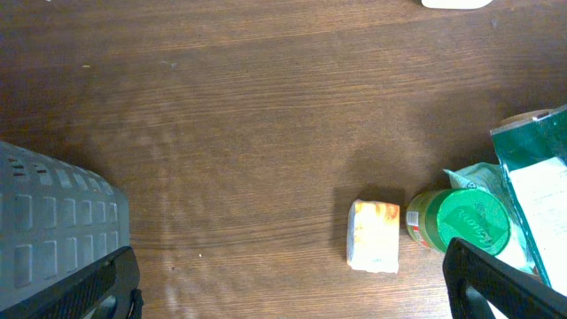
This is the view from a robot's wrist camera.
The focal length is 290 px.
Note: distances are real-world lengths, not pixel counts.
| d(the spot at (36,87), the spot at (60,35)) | 83 millimeters |
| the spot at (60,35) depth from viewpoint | 415 millimeters |
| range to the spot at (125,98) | 393 millimeters |
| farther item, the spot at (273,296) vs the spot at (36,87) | the spot at (36,87) |
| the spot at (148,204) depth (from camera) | 367 millimeters |
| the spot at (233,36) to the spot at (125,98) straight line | 172 millimeters |
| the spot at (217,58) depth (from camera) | 396 millimeters |
